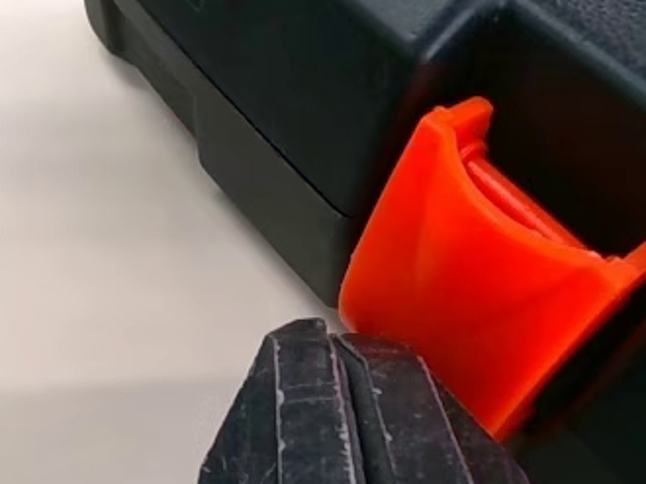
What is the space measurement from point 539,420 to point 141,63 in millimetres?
106

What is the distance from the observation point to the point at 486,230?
7.8cm

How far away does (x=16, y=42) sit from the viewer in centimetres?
16.2

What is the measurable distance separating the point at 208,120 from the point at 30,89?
0.150ft

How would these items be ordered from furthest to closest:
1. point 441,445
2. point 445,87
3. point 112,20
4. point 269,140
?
point 112,20 → point 269,140 → point 445,87 → point 441,445

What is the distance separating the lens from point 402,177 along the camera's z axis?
8.8 cm

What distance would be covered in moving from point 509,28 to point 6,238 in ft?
0.284

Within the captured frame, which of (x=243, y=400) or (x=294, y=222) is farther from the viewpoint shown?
(x=294, y=222)

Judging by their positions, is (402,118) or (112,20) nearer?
(402,118)

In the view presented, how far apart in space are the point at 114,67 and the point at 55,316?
6.3 cm

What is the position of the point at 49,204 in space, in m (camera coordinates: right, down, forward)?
(-0.048, -0.007, 0.135)

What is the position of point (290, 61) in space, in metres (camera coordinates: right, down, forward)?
(-0.004, -0.023, 0.104)

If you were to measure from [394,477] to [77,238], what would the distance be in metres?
0.085

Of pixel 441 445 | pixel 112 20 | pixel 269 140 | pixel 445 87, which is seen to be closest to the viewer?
pixel 441 445

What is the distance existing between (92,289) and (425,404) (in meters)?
0.069

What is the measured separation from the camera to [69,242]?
130mm

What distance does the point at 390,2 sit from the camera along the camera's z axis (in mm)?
90

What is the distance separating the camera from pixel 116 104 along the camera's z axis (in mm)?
155

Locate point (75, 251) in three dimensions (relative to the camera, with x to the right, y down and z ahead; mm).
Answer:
(-42, 2, 129)

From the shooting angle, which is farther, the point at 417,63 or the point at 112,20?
the point at 112,20

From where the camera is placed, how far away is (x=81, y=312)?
122 mm

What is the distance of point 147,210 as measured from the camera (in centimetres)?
13.8

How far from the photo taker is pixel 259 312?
0.128m
